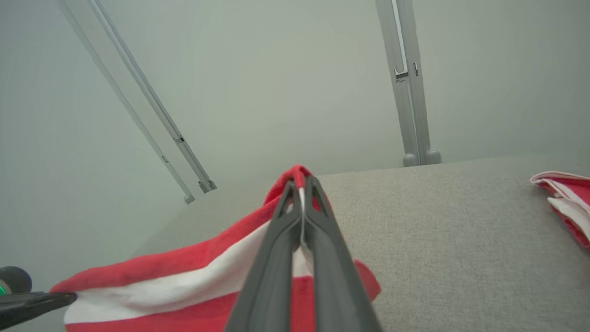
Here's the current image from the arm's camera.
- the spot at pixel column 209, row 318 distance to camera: 142 mm
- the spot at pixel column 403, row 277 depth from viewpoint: 255 mm
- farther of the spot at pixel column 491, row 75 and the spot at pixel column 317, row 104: the spot at pixel column 317, row 104
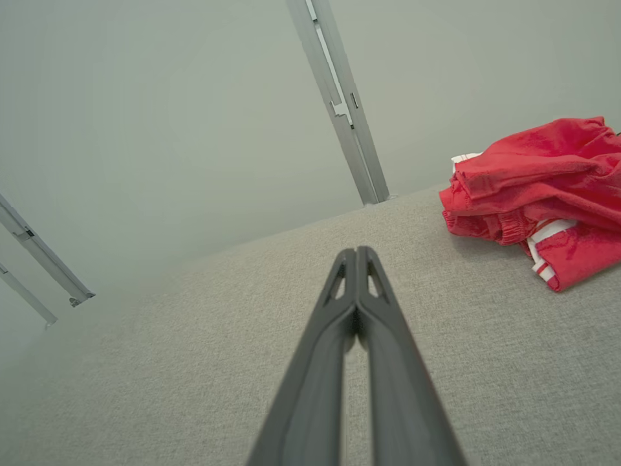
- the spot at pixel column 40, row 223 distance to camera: 1023 mm
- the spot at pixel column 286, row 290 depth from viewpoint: 372 mm
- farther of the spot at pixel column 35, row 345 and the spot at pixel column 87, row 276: the spot at pixel column 87, row 276
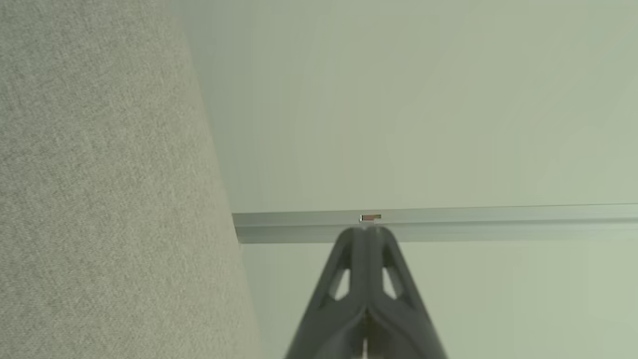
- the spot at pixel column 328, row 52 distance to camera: 665 mm
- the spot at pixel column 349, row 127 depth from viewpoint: 710 mm
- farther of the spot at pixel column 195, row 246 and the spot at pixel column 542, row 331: the spot at pixel column 542, row 331
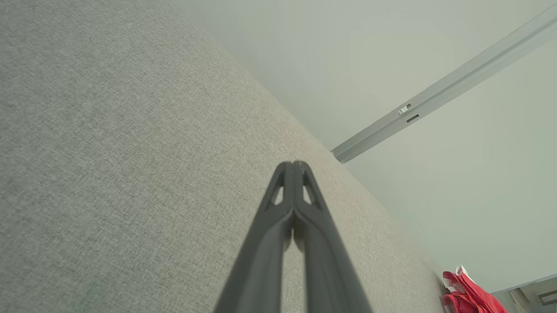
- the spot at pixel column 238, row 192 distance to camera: 258 mm
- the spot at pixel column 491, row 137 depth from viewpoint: 748 mm
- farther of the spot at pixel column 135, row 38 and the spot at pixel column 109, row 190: the spot at pixel column 135, row 38
